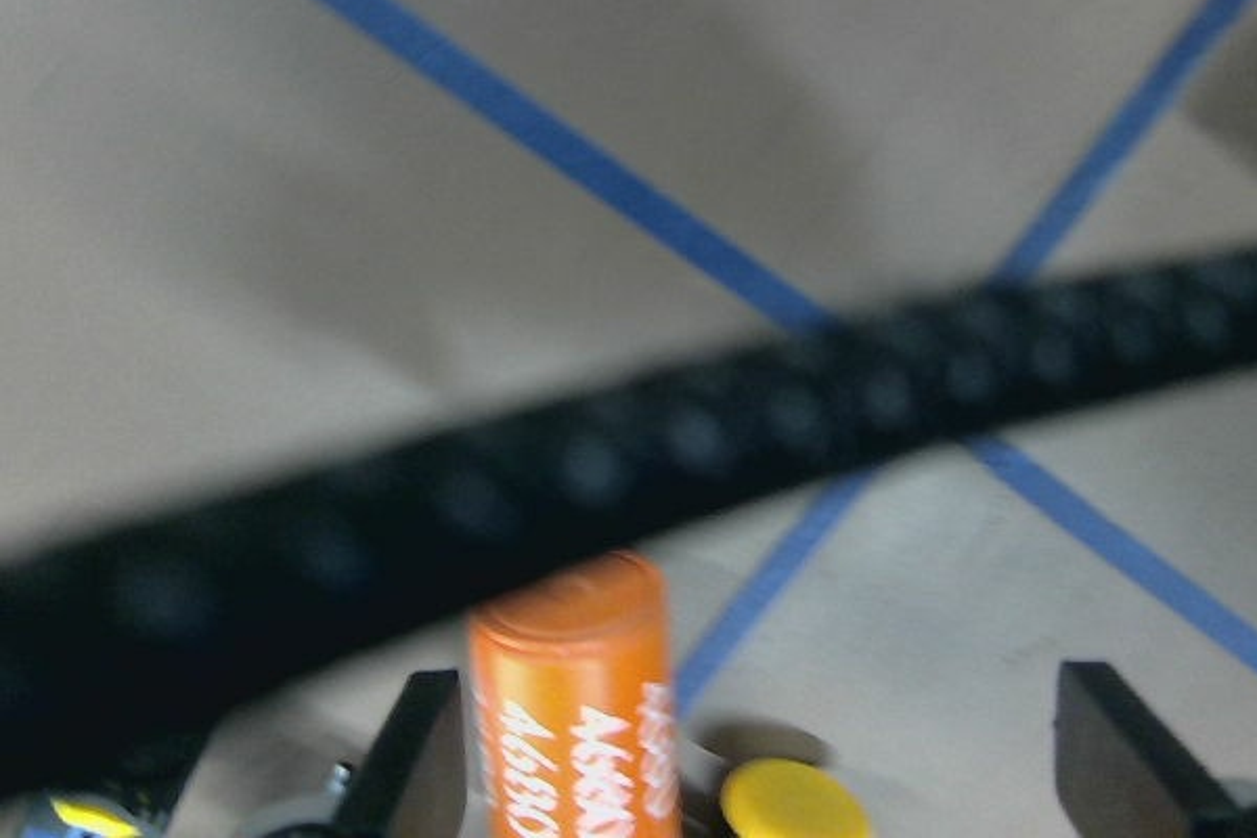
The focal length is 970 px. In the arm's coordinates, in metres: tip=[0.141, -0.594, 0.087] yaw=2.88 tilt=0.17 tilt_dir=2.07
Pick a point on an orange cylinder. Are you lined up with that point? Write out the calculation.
Orange cylinder: at (570, 650)
Where the gripper would land: (684, 480)
Gap right in the picture ≈ -0.031 m
Gap up in the picture ≈ -0.024 m
Picture right, in the arm's axes = (cos(yaw), sin(yaw)) = (cos(2.88), sin(2.88)) = (-0.966, 0.259)
Picture up, in the arm's axes = (-sin(yaw), cos(yaw)) = (-0.259, -0.966)
Move = gap right × picture right + gap up × picture up = -0.031 × (-0.966, 0.259) + (-0.024) × (-0.259, -0.966) = (0.036, 0.015) m
New position = tip + move = (0.141, -0.594) + (0.036, 0.015) = (0.177, -0.579) m
Length of the move = √(0.036² + 0.015²) = 0.039 m
Lined up (within 0.02 m)? 0.039 ≥ 0.02, so no
